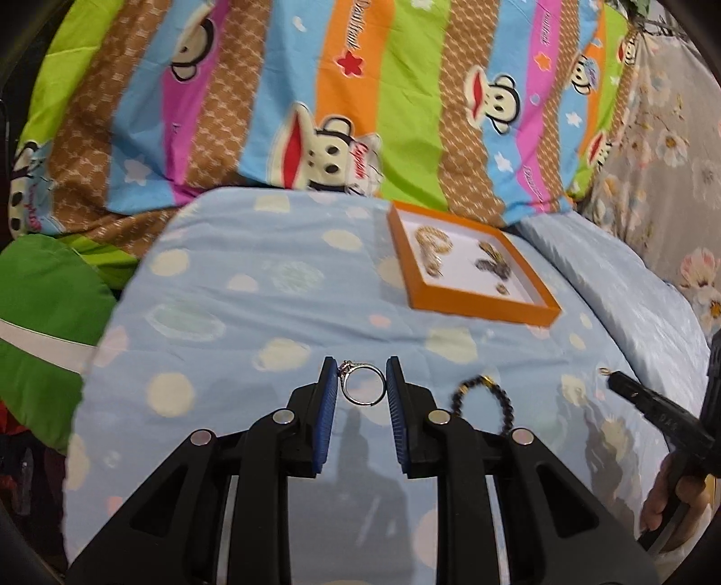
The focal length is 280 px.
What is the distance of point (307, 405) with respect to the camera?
8.3 cm

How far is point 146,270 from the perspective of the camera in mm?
213

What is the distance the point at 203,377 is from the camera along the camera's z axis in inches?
6.31

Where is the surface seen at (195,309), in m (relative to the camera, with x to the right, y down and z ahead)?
(-0.135, 0.014, 0.199)

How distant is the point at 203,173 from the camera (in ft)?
1.329

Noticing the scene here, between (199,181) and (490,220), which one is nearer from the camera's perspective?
(199,181)

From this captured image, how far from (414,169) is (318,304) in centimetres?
40.0

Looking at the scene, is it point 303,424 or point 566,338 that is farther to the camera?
point 566,338

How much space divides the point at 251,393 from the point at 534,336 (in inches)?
11.72

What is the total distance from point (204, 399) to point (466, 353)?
0.215 metres

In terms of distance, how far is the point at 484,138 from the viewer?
55.7 centimetres

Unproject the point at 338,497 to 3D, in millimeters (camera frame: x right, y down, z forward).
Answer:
(-13, 118, 127)

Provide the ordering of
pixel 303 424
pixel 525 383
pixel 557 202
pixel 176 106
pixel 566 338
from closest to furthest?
1. pixel 303 424
2. pixel 525 383
3. pixel 566 338
4. pixel 176 106
5. pixel 557 202

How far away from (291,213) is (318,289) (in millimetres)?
144

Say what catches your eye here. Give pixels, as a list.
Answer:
- silver ring (363, 384)

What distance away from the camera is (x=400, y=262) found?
1.037 ft

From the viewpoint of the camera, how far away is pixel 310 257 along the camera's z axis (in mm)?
287

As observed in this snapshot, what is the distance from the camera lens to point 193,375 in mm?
158
